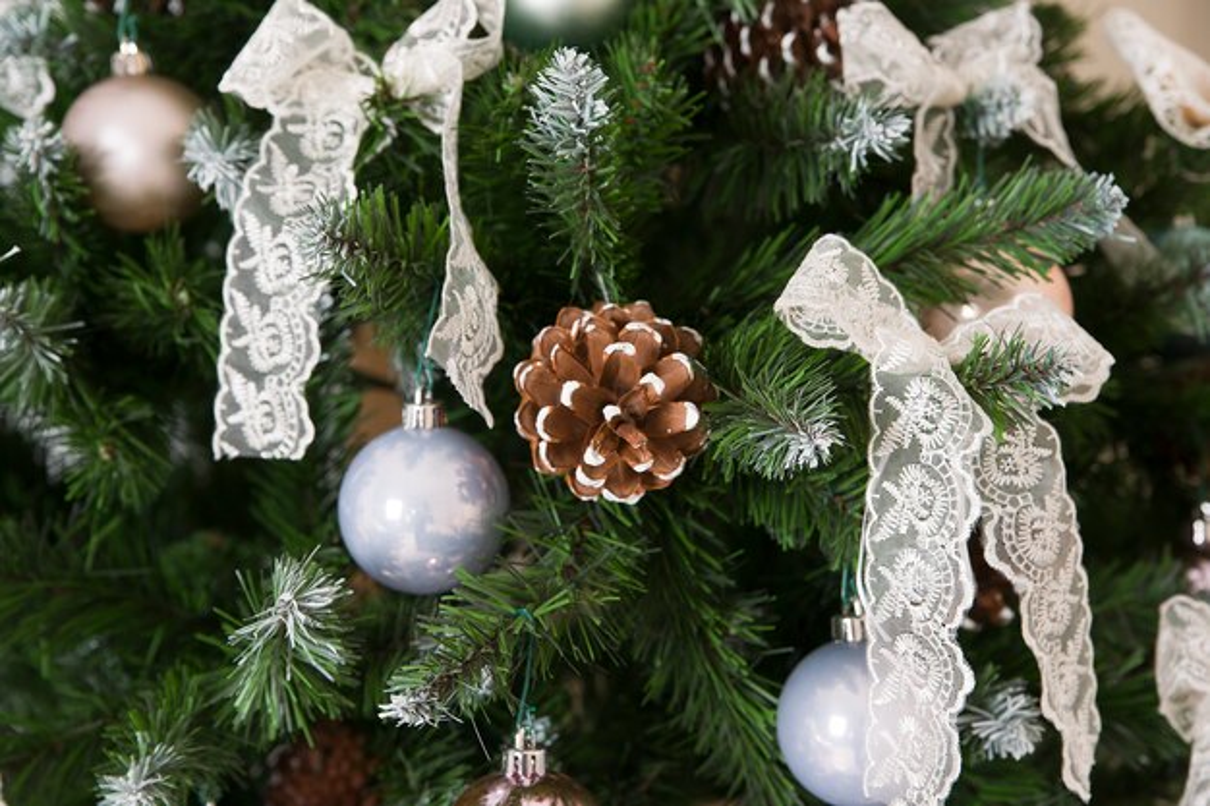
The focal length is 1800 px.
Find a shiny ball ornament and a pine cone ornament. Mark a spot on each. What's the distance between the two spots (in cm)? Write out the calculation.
Shiny ball ornament: at (422, 505), depth ≈ 62.0 cm
Pine cone ornament: at (613, 401), depth ≈ 59.2 cm
Difference across the image ≈ 7.5 cm
Depth difference = 62.0 - 59.2 = 2.8 cm
Straight-line distance = √(difference across the image² + depth difference²) = √(7.5² + 2.8²) = 8.0 cm
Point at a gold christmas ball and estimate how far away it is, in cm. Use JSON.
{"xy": [134, 149], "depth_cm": 67.8}
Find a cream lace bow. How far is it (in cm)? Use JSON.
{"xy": [1042, 526], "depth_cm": 60.3}
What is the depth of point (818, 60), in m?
0.698
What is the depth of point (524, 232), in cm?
67.5
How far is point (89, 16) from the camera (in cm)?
71.6
